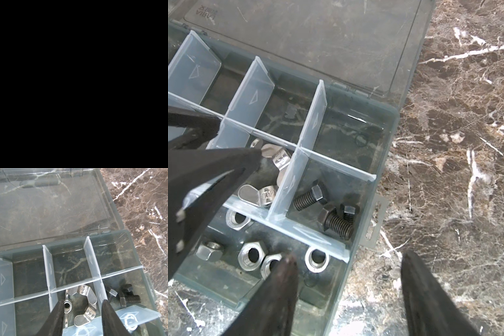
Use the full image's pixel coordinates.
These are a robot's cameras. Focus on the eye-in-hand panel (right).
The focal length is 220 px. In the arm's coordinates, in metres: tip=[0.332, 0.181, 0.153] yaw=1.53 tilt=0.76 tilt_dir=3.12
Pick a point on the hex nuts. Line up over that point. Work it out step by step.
Hex nuts: pixel (254, 254)
Where the gripper would land: (350, 235)
Offset right in the image ≈ -0.096 m
Offset up in the image ≈ -0.018 m
Image right, in the arm's axes = (cos(yaw), sin(yaw)) = (cos(1.53), sin(1.53)) = (0.041, 0.999)
Image up, in the arm's axes = (-sin(yaw), cos(yaw)) = (-0.999, 0.041)
Move = offset right · image right + offset up · image up = -0.096 · (0.041, 0.999) + (-0.018) · (-0.999, 0.041) = (0.014, -0.097) m
Goal = tip + move = (0.332, 0.181) + (0.014, -0.097) = (0.346, 0.084) m
Distance to move = √(0.014² + (-0.097)²) = 0.098 m
Lined up to begin with (within 0.02 m)? 0.098 ≥ 0.02, so no
